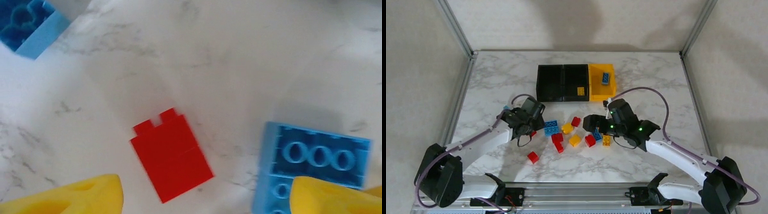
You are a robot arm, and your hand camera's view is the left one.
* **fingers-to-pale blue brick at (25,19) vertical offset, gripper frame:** up by 4.9 centimeters
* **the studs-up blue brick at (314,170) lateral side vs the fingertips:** right
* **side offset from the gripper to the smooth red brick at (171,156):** left by 1.9 centimeters
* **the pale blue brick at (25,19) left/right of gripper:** left
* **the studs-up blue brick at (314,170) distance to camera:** 15.5 centimeters
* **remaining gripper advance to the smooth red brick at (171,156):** 3.5 centimeters
